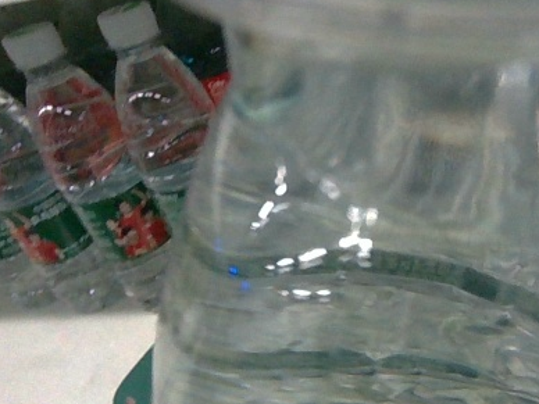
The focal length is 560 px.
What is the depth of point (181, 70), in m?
0.344
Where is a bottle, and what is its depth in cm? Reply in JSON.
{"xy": [77, 128], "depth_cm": 35.6}
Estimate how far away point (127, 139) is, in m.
0.360
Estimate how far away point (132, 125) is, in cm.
35.0
